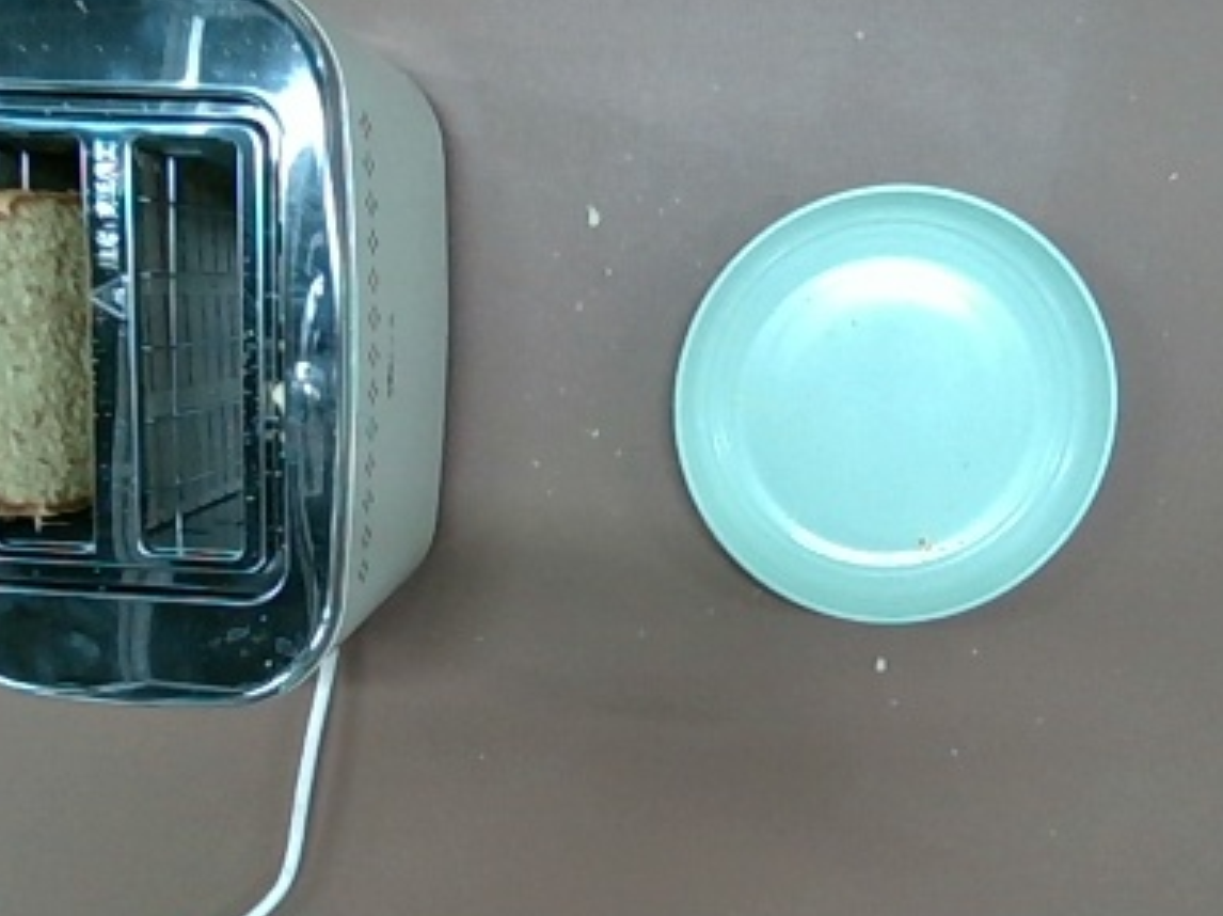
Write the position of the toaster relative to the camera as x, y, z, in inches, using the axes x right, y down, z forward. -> [-5.0, -4.3, 15.5]
